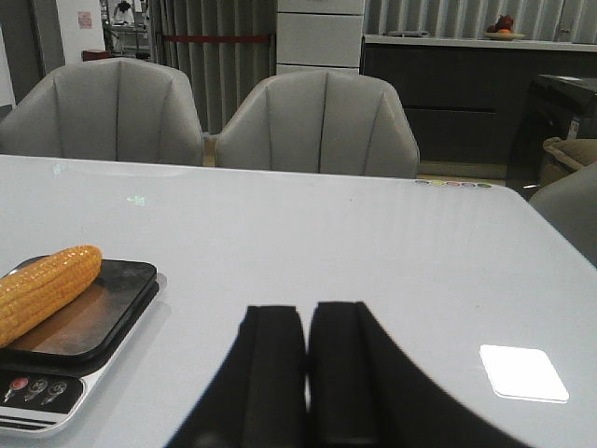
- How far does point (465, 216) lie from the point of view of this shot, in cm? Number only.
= 70.6
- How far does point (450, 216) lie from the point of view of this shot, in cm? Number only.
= 70.4
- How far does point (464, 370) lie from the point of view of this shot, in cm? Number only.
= 39.0
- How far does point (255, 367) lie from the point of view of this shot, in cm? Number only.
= 8.8
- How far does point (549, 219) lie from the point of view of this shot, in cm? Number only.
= 73.5
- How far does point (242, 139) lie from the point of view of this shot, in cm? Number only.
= 109.7
